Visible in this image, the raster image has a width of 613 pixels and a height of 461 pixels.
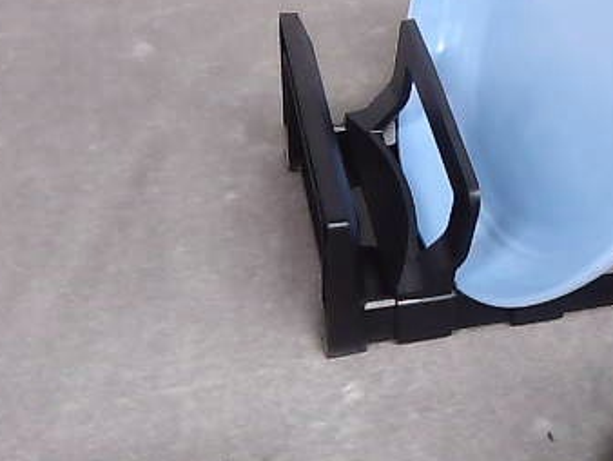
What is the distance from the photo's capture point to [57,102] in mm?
439

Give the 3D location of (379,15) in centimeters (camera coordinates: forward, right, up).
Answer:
(48.6, 4.3, 12.4)

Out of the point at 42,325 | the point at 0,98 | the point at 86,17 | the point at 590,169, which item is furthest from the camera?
the point at 86,17

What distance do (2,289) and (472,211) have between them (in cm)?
19.8

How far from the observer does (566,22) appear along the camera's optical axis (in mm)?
327

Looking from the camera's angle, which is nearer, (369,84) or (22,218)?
(22,218)

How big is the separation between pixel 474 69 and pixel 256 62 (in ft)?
0.438

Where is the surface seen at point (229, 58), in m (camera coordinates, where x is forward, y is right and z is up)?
(0.461, -0.040, 0.091)

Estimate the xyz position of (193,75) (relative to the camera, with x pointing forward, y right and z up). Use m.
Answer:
(0.453, -0.058, 0.080)

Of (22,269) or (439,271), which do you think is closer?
(439,271)

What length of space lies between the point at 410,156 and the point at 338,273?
99 millimetres

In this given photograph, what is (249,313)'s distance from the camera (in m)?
0.352

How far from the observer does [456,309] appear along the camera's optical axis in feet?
1.082

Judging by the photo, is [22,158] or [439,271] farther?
[22,158]

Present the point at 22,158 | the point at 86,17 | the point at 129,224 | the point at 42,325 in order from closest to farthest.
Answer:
1. the point at 42,325
2. the point at 129,224
3. the point at 22,158
4. the point at 86,17

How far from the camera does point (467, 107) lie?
0.370 meters

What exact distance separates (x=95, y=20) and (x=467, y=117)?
8.86 inches

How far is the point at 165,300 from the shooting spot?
1.172ft

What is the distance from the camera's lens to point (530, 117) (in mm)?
337

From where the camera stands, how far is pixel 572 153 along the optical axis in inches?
12.11

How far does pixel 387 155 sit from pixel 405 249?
0.054m

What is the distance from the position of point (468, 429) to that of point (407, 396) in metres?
0.028

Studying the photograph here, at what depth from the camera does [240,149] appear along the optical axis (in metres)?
0.416
